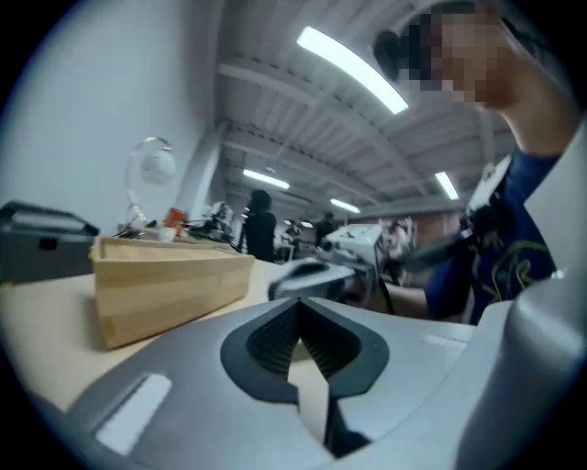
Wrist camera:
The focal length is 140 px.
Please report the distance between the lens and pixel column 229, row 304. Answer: 211 mm
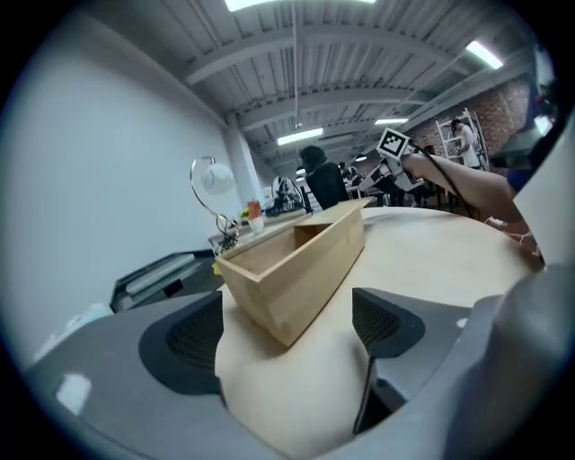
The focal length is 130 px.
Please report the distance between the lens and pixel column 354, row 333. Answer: 99 mm
